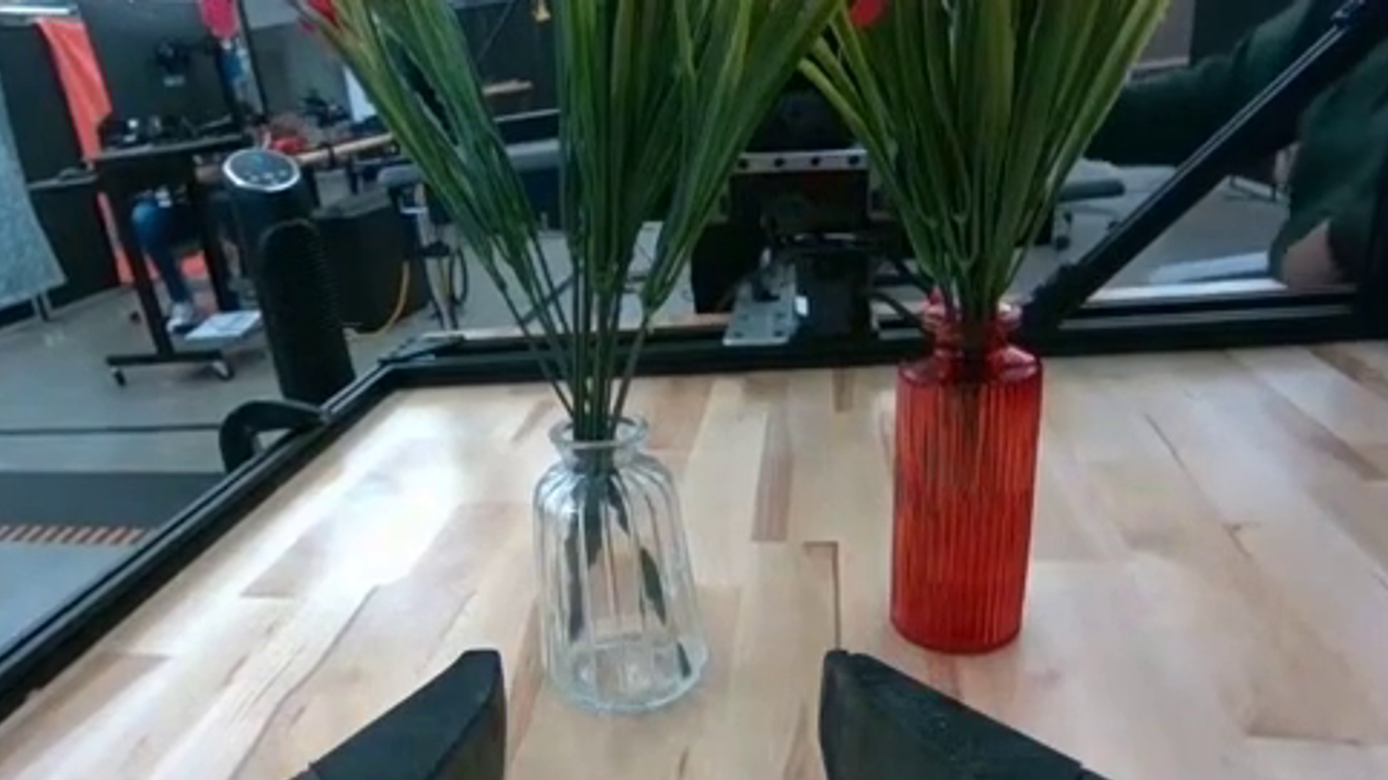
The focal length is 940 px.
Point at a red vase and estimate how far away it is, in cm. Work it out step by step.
Location: (966, 430)
Edge pixels: (959, 652), (971, 333)
Size in pixels = √((971 − 959)² + (652 − 333)²) = 319 px
Actual size ≈ 12.6 cm
Depth = focal length × actual size ÷ size in pixels = 940 × 12.6 ÷ 319 = 37.1 cm
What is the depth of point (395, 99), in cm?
29.0
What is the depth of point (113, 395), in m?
4.029
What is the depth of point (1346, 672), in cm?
33.2
